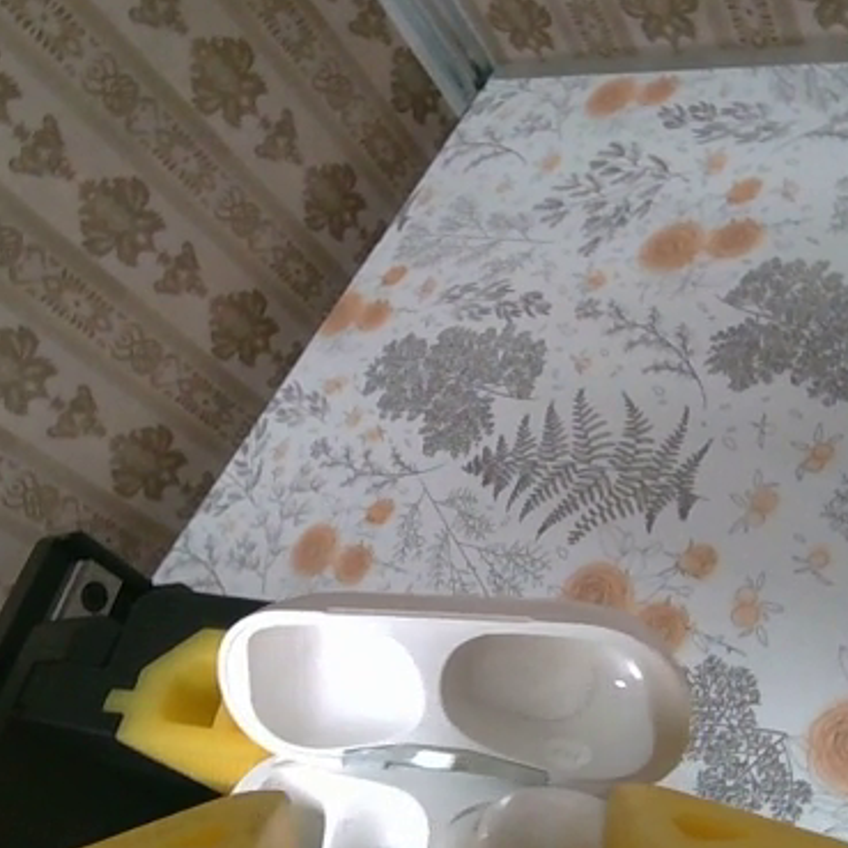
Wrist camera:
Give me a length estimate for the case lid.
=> Along its longest axis, the case lid measures 5.9 cm.
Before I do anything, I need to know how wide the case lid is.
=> The case lid measures 1.9 cm across.
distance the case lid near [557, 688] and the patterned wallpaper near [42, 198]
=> The 3D distance between the case lid near [557, 688] and the patterned wallpaper near [42, 198] comes to 65.5 cm.
